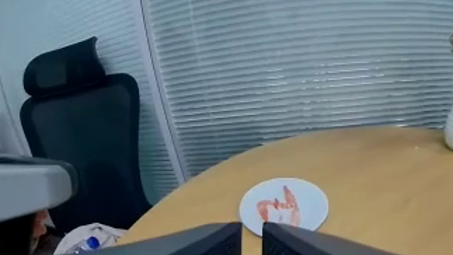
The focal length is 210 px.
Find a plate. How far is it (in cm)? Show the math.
Position in the image: (285, 206)
Endpoints: (238, 210), (328, 201)
Apparent size = √((328 - 238)² + (210 - 201)²) = 90 px
Real size ≈ 15.5 cm
Depth = focal length × real size / apparent size = 210 × 15.5 / 90 = 36.2 cm
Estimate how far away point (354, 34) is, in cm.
56.7
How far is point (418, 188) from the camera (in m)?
0.332
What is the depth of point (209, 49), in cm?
63.6
